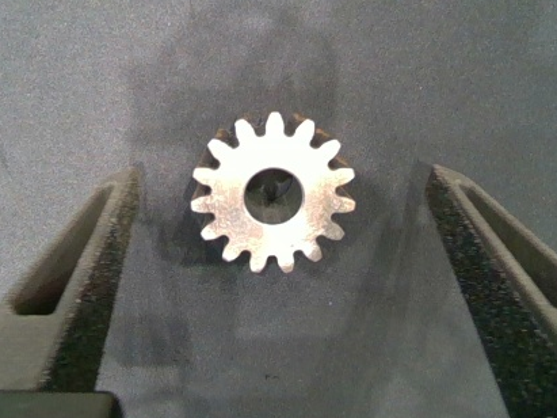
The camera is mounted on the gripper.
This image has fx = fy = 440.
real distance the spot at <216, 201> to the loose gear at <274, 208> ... 20 mm
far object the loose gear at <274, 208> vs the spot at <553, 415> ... the loose gear at <274, 208>
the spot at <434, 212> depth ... 127 mm
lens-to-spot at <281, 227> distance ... 113 mm
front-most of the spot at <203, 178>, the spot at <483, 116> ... the spot at <203, 178>
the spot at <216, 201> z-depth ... 110 mm
